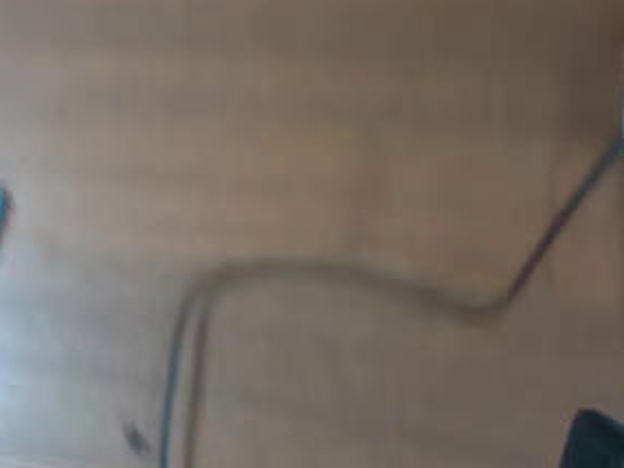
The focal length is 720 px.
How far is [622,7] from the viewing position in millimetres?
469

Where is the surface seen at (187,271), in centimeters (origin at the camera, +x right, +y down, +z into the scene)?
(-7.4, 2.2, 41.7)

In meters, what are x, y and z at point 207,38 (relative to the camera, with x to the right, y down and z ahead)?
(-0.072, -0.135, 0.478)

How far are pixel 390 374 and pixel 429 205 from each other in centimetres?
10.1

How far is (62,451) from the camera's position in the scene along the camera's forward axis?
38.2cm

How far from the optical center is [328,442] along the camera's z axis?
379 millimetres

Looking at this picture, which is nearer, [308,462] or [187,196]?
[308,462]

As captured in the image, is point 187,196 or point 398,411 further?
point 187,196

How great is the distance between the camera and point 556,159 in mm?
432

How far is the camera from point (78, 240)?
1.402 feet

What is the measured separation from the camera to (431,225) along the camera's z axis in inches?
16.56

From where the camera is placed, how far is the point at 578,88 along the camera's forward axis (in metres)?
0.448

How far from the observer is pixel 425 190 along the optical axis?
42.9 centimetres

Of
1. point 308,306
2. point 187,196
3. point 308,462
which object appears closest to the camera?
point 308,462

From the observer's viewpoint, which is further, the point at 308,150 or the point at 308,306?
the point at 308,150

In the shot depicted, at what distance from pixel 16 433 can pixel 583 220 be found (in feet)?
1.102

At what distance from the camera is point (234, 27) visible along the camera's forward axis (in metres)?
0.480

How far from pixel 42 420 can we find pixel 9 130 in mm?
196

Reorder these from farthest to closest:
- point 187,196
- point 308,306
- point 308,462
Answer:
1. point 187,196
2. point 308,306
3. point 308,462

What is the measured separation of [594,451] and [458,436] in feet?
0.972

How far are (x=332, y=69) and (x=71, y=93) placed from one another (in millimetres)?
178

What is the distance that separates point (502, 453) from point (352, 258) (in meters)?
0.124

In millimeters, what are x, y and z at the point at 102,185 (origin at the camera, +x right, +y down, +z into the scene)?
(-134, -31, 440)
